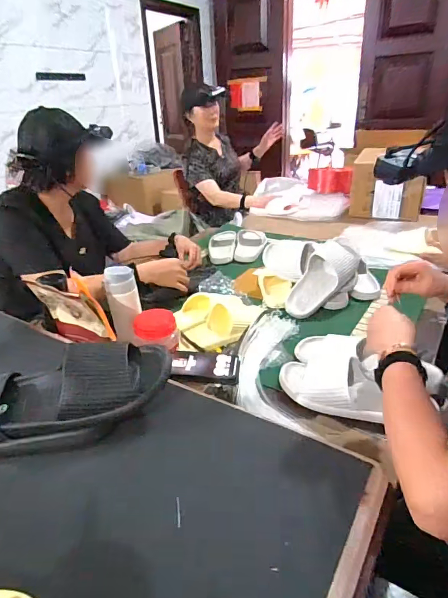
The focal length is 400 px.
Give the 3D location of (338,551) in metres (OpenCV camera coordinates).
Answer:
(0.120, 0.266, 0.418)

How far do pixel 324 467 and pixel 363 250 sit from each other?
1.275 meters

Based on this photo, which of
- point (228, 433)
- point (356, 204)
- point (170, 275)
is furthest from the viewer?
point (356, 204)

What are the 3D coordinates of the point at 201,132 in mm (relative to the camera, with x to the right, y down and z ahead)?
(-124, -934, 2237)

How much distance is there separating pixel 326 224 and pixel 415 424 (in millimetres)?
1410

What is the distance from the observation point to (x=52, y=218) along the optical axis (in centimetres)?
121.3

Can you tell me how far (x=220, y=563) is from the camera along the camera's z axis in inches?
16.82

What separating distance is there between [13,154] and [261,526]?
1.173m

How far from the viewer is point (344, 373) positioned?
752 mm

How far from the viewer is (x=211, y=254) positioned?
1.459 m

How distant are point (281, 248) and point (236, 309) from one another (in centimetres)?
28.8

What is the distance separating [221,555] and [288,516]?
8.5 cm

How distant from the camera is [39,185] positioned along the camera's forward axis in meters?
1.180

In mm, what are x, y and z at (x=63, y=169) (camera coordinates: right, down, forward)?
(-480, -388, 1194)

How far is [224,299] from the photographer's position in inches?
40.49

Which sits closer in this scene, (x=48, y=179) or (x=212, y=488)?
(x=212, y=488)

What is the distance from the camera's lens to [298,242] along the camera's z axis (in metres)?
1.147

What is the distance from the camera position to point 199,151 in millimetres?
2265

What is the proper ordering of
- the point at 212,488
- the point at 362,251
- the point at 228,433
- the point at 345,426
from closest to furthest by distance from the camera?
the point at 212,488
the point at 228,433
the point at 345,426
the point at 362,251

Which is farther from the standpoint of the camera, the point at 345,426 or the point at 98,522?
the point at 345,426

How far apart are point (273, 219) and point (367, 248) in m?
0.508

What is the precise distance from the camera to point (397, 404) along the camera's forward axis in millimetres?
500

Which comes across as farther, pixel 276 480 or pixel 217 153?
pixel 217 153
